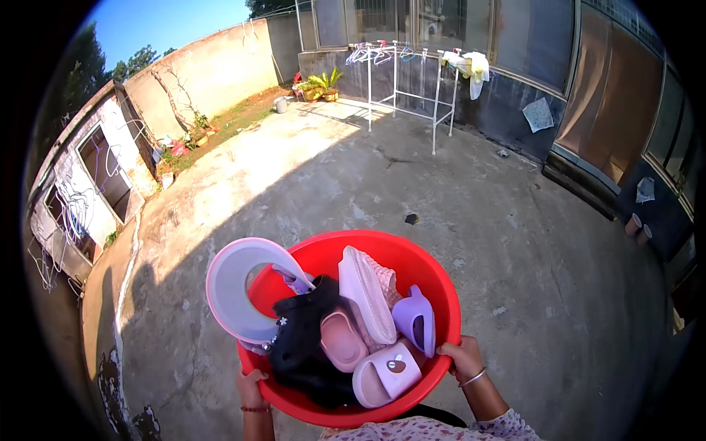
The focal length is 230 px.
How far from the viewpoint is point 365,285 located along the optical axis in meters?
0.46

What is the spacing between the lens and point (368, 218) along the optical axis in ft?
6.91

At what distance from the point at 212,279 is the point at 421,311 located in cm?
42.1

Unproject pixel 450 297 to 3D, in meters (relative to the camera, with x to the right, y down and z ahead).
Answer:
(0.176, 0.167, 0.447)

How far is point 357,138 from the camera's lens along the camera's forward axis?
3.26m

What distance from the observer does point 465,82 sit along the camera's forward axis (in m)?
2.52

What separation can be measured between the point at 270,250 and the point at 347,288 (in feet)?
0.58

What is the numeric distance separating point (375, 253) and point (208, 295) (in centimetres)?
44.9

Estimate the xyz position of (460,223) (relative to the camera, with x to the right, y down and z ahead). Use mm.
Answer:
(850, 28, 1999)

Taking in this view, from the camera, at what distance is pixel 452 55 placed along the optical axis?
1.80 meters

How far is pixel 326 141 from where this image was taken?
128.50 inches

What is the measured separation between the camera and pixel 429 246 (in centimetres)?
187.8

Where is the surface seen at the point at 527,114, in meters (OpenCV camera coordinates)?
(2.371, -1.592, 2.513)

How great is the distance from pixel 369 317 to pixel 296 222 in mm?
1892

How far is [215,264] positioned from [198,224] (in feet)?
8.82

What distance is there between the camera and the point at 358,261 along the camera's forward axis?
514 millimetres

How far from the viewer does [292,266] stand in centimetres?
45.8
